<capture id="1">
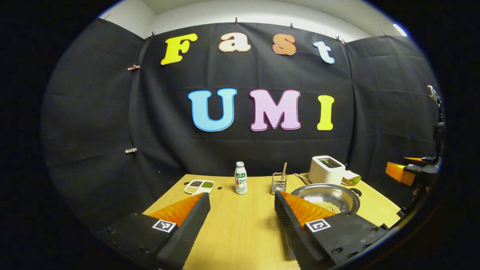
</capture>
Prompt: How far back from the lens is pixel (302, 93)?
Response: 85.6 cm.

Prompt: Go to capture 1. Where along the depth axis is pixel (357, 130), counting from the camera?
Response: 79.3 cm.

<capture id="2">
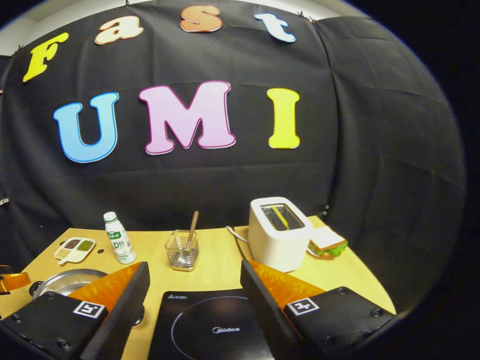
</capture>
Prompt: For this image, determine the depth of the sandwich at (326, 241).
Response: 52.1 cm.

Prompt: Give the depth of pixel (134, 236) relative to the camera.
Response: 60.6 cm.

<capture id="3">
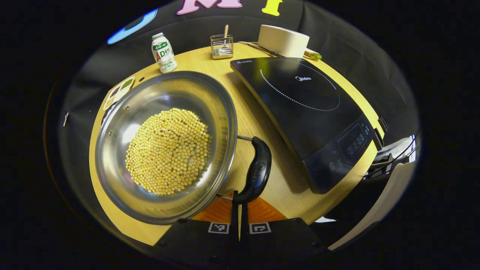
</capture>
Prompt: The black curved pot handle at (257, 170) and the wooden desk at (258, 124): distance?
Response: 12.9 cm.

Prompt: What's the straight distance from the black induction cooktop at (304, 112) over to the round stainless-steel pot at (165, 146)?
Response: 24.3 cm.

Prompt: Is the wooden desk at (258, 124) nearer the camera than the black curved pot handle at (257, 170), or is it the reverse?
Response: The black curved pot handle.

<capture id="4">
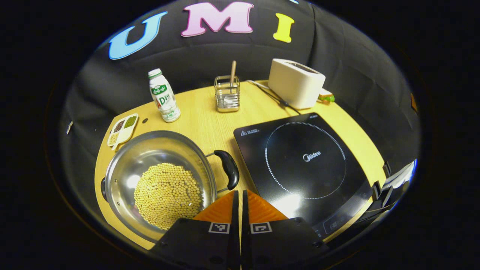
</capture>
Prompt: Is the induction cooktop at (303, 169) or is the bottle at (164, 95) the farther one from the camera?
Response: The bottle.

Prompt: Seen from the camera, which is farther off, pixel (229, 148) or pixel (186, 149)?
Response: Pixel (229, 148).

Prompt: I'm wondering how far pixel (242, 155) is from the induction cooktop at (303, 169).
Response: 12.2 cm.

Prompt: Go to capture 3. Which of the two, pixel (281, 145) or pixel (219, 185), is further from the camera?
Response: Pixel (281, 145).

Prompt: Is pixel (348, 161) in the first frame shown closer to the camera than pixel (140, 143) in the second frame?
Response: No.

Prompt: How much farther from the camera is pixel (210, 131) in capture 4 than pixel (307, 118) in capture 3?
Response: 15.3 cm.

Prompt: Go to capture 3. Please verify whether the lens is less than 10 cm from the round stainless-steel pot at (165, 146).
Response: No.

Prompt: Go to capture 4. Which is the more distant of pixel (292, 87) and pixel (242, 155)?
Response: Pixel (292, 87).

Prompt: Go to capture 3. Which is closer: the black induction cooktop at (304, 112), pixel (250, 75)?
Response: The black induction cooktop at (304, 112).

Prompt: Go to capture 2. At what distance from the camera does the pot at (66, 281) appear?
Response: 24.7 cm.

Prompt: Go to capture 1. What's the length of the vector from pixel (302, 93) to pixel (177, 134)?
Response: 93.0 cm.

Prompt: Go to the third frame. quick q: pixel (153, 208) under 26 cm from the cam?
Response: Yes.

